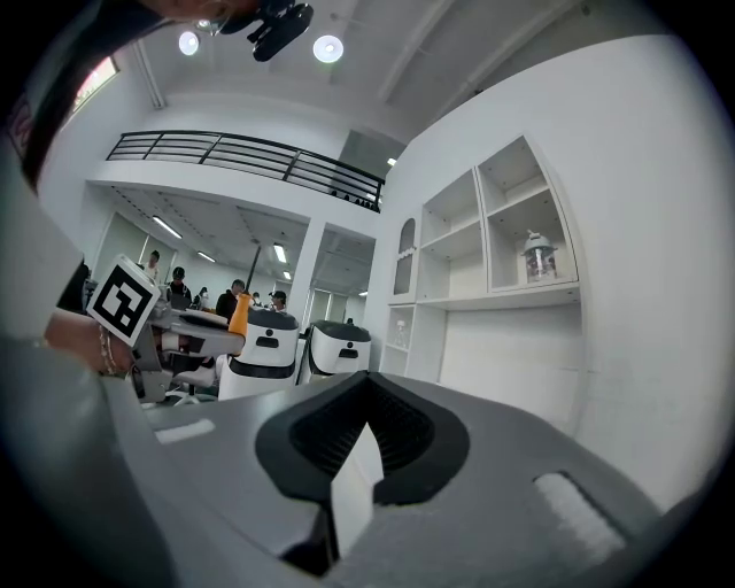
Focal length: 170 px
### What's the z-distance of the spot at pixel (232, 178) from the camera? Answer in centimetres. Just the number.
169.8

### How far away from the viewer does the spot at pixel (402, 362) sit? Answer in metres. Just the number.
1.083

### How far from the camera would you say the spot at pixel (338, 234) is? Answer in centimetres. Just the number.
263.6

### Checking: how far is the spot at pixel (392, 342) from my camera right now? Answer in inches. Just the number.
41.2

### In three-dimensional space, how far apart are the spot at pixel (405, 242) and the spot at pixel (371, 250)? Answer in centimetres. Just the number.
227.5

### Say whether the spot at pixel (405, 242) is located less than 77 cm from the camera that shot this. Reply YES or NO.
NO.

